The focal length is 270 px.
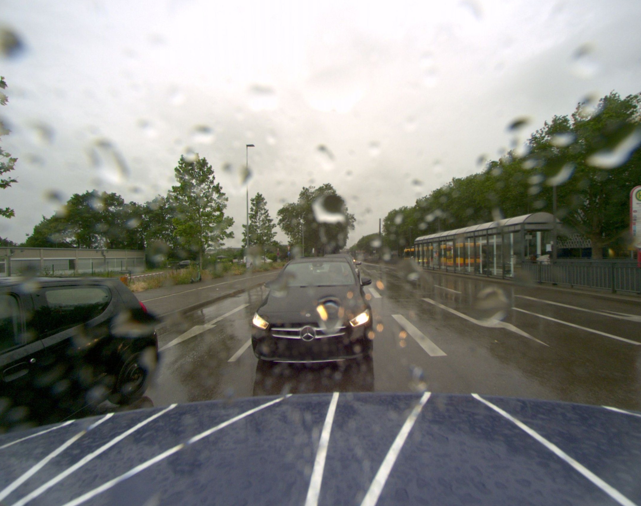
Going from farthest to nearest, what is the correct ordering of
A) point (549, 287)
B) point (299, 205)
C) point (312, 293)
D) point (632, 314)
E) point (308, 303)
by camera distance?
1. point (299, 205)
2. point (549, 287)
3. point (632, 314)
4. point (312, 293)
5. point (308, 303)

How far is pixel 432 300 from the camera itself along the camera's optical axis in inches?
362

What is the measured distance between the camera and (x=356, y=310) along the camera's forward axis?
396 centimetres

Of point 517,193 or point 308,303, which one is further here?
point 517,193

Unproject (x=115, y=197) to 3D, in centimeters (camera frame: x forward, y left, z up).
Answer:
(6049, 4326, 1161)

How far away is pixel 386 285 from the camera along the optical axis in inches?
558

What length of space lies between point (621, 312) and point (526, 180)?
107 ft

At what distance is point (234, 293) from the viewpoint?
12572 mm

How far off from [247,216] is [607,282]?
24.6m

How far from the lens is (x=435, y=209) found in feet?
204

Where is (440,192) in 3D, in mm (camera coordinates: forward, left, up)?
(57867, -26495, 13222)

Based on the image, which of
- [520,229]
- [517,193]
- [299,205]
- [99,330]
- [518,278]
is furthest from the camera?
[299,205]

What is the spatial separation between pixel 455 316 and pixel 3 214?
13.2 meters

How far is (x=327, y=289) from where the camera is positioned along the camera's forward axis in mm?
5616

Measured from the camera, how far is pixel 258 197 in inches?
1217

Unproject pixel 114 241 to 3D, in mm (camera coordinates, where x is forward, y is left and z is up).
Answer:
(64737, 46587, 2441)

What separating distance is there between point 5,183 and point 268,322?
10.1m

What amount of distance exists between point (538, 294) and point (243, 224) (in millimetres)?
27430

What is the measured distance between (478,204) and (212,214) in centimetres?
4832

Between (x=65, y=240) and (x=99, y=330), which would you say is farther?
(x=65, y=240)

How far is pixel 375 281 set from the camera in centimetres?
1629

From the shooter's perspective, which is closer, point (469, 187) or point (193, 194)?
point (193, 194)

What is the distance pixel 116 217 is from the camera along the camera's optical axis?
62906 mm
